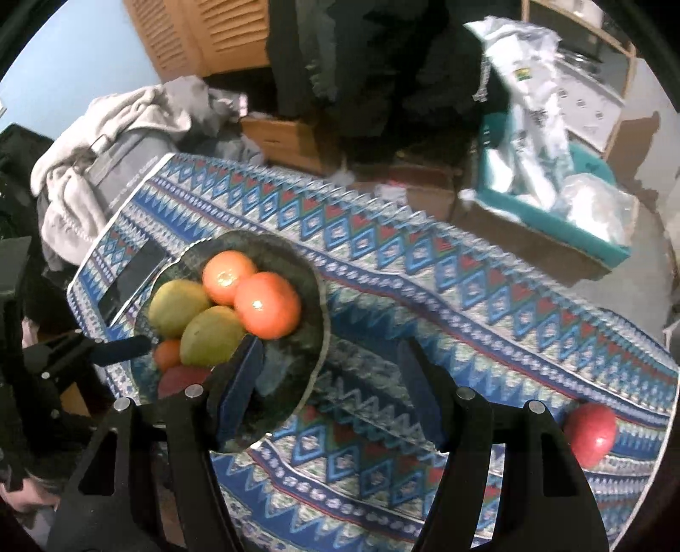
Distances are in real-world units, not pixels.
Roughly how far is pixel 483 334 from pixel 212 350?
0.265 meters

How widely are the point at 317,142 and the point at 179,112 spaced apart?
1.365ft

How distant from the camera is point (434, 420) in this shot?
0.227 ft

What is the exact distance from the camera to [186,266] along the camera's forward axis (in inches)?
11.56

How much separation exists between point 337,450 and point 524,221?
41.3 centimetres

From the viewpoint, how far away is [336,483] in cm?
17.4

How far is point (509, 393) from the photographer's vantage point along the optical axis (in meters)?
0.199

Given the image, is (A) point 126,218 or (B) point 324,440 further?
(A) point 126,218

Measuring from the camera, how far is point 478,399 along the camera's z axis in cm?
6.8

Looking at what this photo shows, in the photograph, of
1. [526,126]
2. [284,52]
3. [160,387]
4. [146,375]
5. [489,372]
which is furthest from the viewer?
[284,52]

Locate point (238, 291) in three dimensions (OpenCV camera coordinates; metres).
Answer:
(-0.088, 0.017, 0.243)

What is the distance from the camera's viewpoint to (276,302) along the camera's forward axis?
230mm

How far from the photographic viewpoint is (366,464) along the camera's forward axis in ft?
0.600

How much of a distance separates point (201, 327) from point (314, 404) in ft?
0.413

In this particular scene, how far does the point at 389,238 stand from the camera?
0.951ft

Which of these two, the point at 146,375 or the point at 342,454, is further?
the point at 146,375

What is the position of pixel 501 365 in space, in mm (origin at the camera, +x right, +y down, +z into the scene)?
(174, 92, 212)
